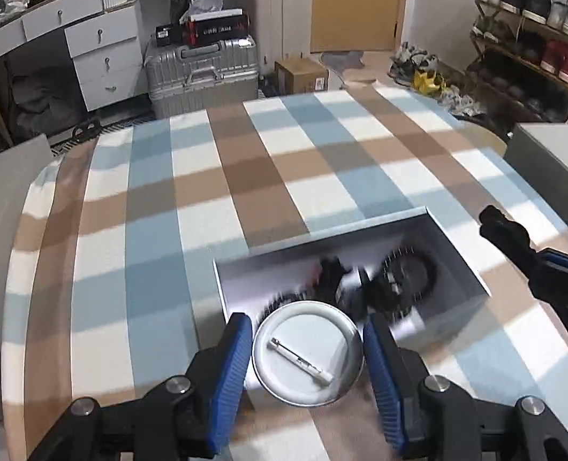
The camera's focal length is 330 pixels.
front-most of the spot at pixel column 112, row 62, the round silver pin badge	round silver pin badge
closest between the spot at pixel column 314, row 75 and the spot at pixel column 159, row 163	spot at pixel column 159, row 163
grey box (x, y)	column 462, row 321
